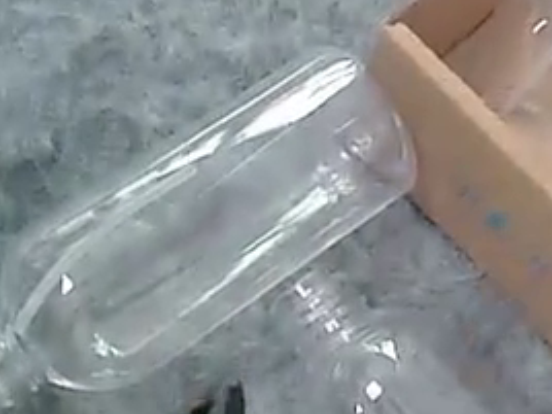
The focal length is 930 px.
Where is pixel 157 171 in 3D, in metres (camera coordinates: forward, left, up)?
(0.250, 0.031, 0.009)

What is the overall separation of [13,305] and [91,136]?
0.050 metres

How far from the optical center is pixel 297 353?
0.242m

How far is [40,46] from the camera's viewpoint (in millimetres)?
264

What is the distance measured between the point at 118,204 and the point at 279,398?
65 millimetres

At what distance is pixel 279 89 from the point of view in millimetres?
264

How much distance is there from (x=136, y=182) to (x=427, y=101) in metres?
0.079

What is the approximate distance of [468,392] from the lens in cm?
24.2

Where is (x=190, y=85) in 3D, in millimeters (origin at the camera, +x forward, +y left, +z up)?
(262, 23, 33)

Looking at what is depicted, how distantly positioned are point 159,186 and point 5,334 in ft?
0.177

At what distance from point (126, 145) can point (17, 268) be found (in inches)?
1.72

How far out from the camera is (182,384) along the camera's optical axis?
0.230 m

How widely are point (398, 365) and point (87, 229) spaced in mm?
88

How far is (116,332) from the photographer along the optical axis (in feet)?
0.755

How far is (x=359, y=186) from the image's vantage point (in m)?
0.260

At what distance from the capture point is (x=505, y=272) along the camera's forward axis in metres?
0.246

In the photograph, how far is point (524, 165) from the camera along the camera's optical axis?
0.212 metres

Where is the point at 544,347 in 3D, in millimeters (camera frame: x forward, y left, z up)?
(249, -74, -38)
